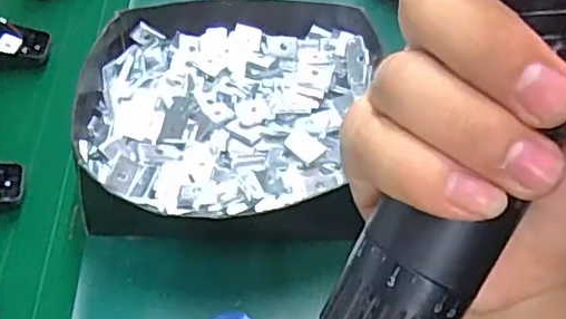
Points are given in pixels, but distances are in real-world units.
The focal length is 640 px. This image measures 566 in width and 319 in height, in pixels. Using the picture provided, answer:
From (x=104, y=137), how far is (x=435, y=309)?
1.285 feet

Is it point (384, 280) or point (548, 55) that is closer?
point (548, 55)

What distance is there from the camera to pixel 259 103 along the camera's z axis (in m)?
0.521

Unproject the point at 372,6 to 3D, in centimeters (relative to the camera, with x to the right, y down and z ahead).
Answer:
(9.6, -16.5, 68.6)

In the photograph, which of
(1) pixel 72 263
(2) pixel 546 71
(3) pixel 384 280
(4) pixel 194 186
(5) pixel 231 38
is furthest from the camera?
(5) pixel 231 38

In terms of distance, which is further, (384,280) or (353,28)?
(353,28)

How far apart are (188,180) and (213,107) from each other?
0.074 meters

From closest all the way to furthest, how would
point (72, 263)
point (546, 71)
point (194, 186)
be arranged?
point (546, 71) < point (194, 186) < point (72, 263)

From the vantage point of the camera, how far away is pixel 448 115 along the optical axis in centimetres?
15.5

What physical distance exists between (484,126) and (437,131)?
0.037 feet

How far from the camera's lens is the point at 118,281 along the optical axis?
0.491 m

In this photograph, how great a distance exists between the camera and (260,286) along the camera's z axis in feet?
1.664

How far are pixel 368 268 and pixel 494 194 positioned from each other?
0.040m

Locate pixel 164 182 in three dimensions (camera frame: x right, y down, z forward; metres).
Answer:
(-0.088, 0.017, 0.476)

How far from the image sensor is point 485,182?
6.21 inches

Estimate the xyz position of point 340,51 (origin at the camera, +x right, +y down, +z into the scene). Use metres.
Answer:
(0.050, -0.094, 0.555)

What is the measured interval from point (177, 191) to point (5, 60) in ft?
0.954

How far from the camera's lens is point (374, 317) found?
17.5cm

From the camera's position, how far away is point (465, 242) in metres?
0.168

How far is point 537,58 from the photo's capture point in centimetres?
15.0

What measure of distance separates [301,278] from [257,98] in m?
0.146

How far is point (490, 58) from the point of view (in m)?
0.150

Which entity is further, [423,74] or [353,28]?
[353,28]
